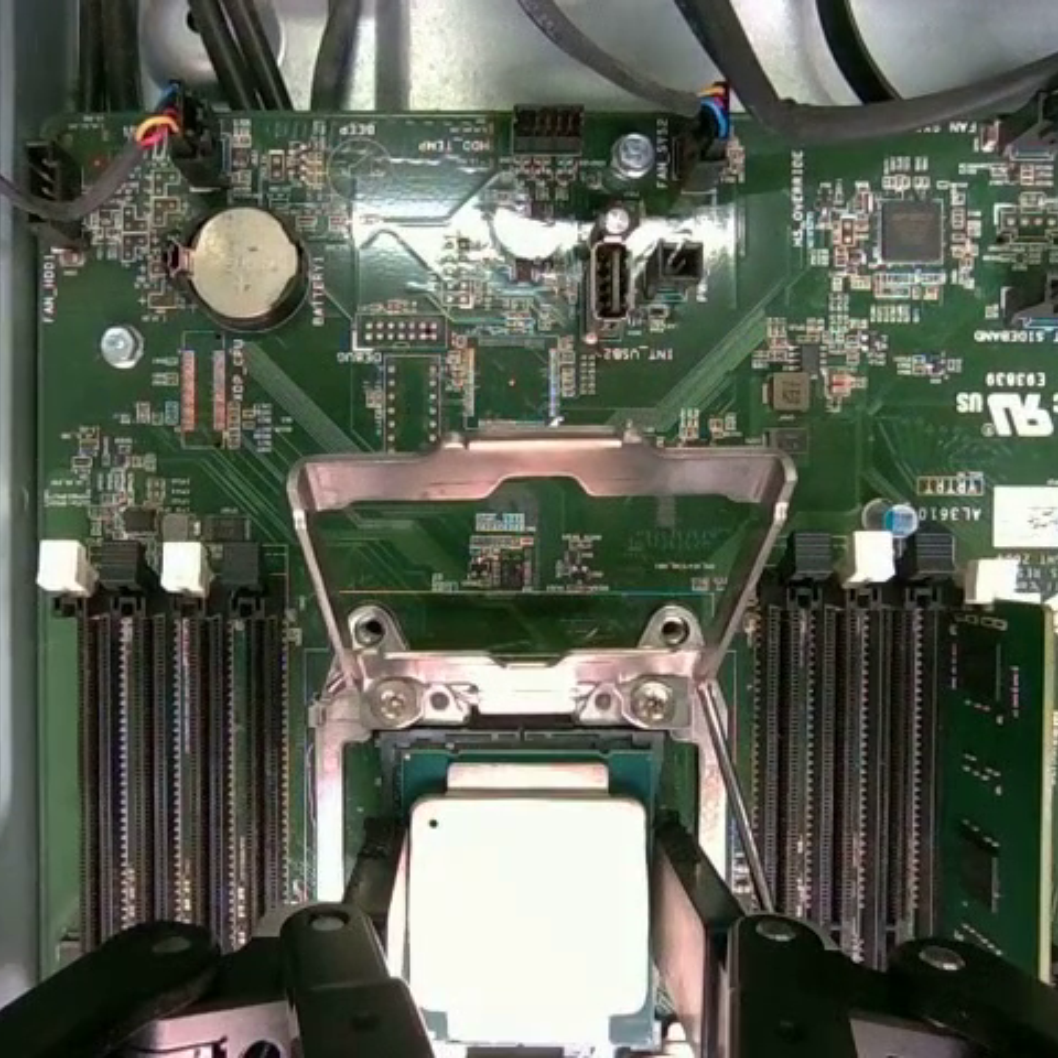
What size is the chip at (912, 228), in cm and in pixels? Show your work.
Physical span ≈ 1.1 cm
Edges: (912, 201), (912, 263)
Span in the image = 263 - 201 = 62 px
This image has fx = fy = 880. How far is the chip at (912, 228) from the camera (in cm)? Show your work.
Depth = focal length * physical span / span in the image = 880 * 1.1 / 62 = 15.6 cm
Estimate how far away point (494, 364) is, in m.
0.16
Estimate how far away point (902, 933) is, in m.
0.16
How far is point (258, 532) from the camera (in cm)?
16.1
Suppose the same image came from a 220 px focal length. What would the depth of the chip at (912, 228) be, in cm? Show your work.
Depth = focal length * physical span / span in the image = 220 * 1.1 / 62 = 3.9 cm
